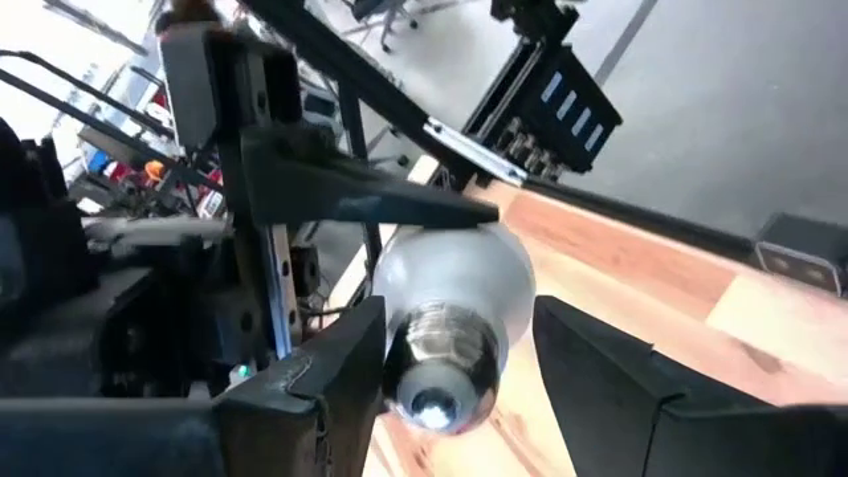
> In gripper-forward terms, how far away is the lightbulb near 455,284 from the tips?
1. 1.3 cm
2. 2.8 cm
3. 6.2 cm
1
